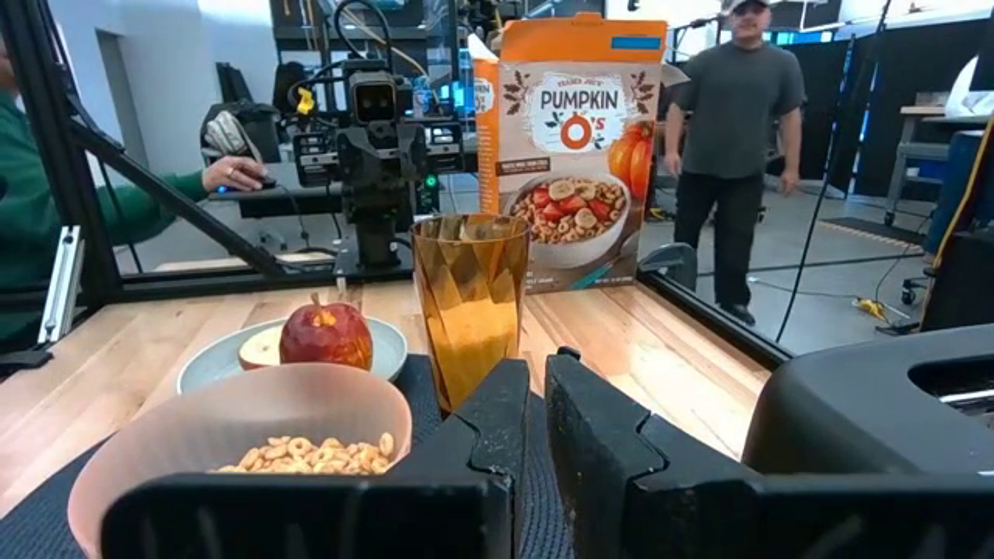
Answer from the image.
**Question:** Looking at the picture, what's the actual width of the red apple near (x=326, y=336)?
**Answer:** 4.3cm

**Question:** Give me the direct distance from the box near (x=567, y=92) to the plate near (x=215, y=365).
**Answer:** 47.4cm

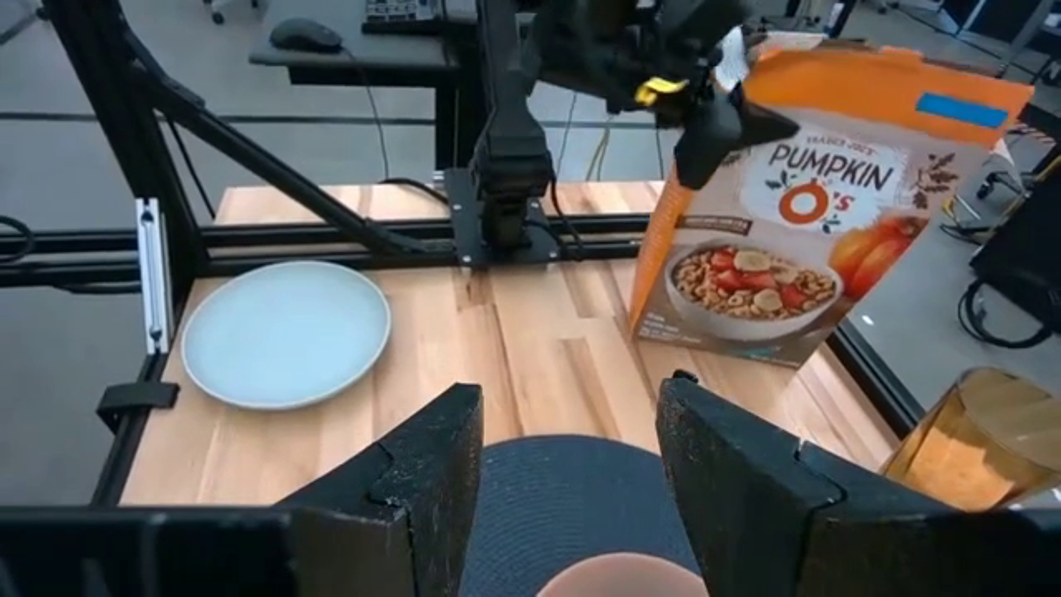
**Question:** Looking at the picture, what's the actual width of the plate near (x=289, y=330)?
**Answer:** 19.7cm

